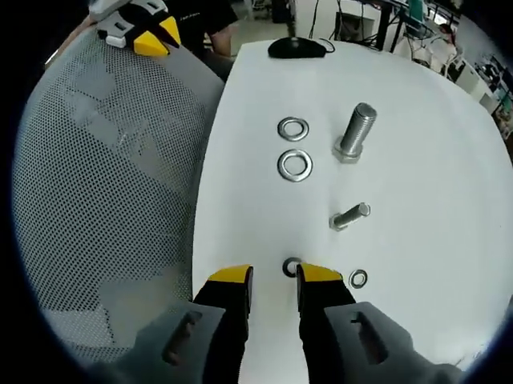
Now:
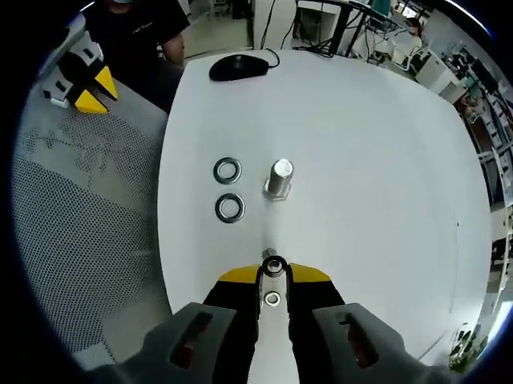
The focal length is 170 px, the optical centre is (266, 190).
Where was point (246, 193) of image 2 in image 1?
[313, 151]
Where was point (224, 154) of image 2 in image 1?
[289, 114]
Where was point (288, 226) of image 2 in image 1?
[359, 191]
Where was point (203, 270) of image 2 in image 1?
[250, 235]
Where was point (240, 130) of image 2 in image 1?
[305, 96]
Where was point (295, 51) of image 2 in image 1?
[347, 43]
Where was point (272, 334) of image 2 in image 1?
hidden
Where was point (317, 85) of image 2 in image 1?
[372, 71]
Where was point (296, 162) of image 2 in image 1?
hidden
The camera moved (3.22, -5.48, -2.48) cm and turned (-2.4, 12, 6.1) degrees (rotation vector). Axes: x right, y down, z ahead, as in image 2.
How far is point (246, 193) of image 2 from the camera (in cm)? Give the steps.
Match in image 1: (313, 151)
Lens distortion: small
Without the rotation = (313, 151) rotated by (2.4, -12, -6.1) degrees = (272, 142)
Shift in y = 142 − 193 = -51 px
Pixels from centre = 142 − 190 = -48 px
Depth = (focal length × move down − pixels from centre × move ahead) ÷ shift = (170 × (-5.48) − (-48) × (-2.48)) ÷ (-51) = (-931.6 − 119.04) ÷ (-51) = -1050.64 ÷ (-51) = 20.6 cm
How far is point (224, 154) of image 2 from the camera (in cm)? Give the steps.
Match in image 1: (289, 114)
Lens distortion: too large to triangulate
Depth ≈ 21.5 cm
